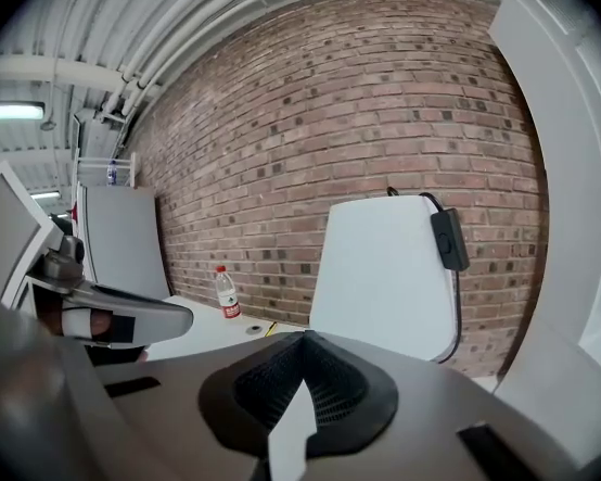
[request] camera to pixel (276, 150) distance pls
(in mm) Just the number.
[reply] 630
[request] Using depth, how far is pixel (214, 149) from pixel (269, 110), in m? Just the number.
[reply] 0.364
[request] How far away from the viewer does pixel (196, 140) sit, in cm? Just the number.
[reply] 81.9
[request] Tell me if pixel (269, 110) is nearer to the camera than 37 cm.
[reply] No.
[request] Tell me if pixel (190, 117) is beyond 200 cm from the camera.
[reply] No.
